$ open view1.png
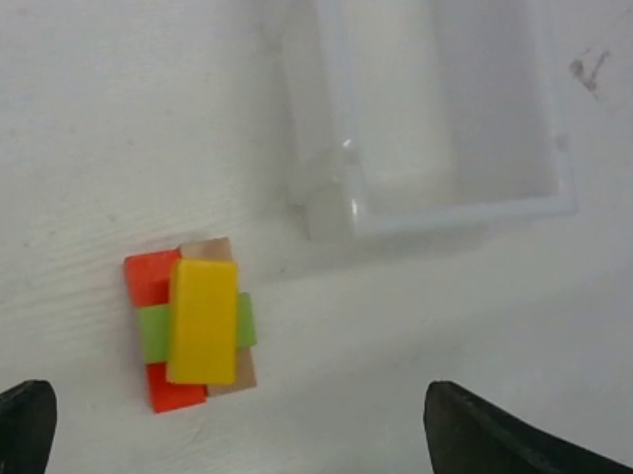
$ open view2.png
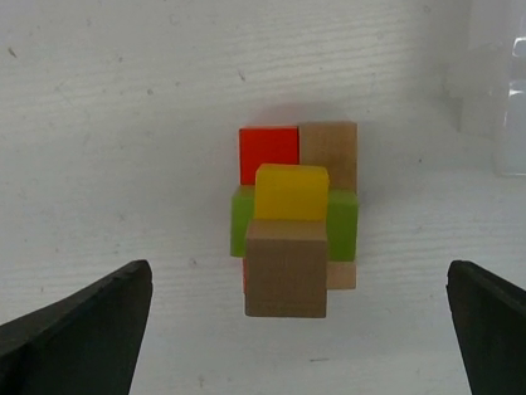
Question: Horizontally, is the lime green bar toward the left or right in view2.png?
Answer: right

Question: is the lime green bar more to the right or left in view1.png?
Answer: left

